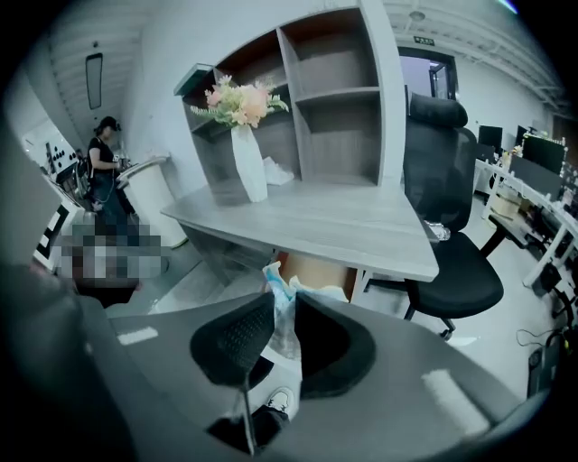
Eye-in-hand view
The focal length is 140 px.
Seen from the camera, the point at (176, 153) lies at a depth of 955 millimeters.
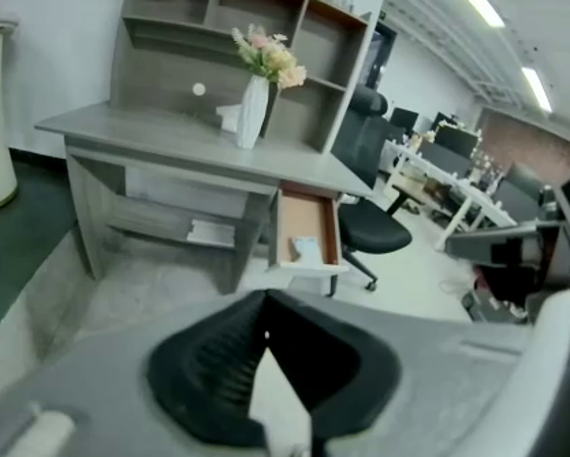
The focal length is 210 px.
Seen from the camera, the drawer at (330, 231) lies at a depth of 651 millimeters.
